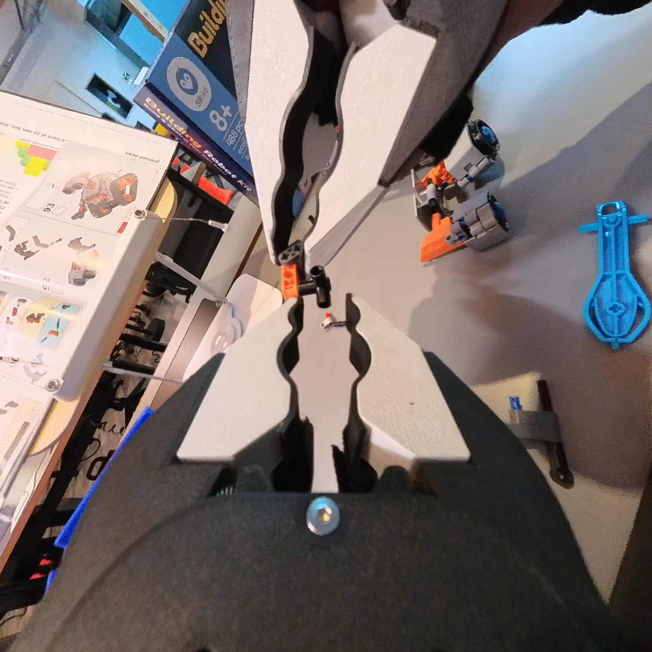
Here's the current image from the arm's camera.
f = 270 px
Q1. For this image, determine the depth of the spot at (316, 154). Measure in mm. Just the number.
A1. 145

Q2. For this image, determine the depth of the tiny pin located at (329, 323). Measure in mm. Just the number.
A2. 296

Q3. For this image, determine the depth of the spot at (60, 534). Measure in mm. Just the number.
A3. 312

Q4. For this image, determine the depth of the pale grey table located at (550, 106). Measure in mm. Just the number.
A4. 229

Q5. For this image, determine the depth of the spot at (207, 187). Measure in mm. Just the number.
A5. 2919

Q6. For this image, determine the depth of the spot at (537, 283). Measure in mm. Just the number.
A6. 190

Q7. Which is nearer to us in this shot, the spot at (579, 221) or the spot at (646, 509)?
A7. spot at (646, 509)

Q8. I'd like to know how much farther the spot at (70, 522) is than the worktop located at (529, 317) from where the camera is. Measure in mm. Just the number.
A8. 128

